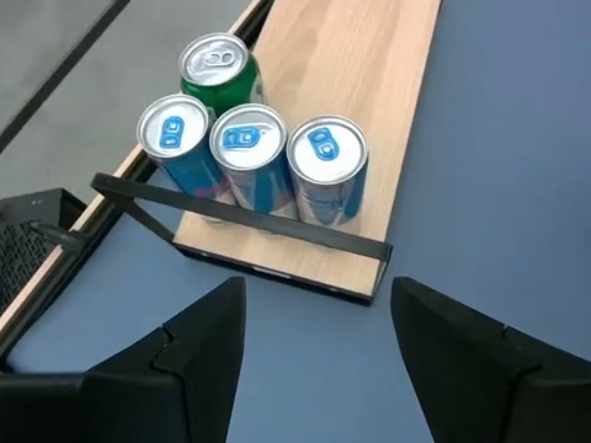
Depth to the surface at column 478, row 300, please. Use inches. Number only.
15.1
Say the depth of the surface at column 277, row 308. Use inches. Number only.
15.8
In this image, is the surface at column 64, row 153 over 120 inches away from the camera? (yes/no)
no
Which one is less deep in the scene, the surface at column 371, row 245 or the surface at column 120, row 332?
surface at column 371, row 245
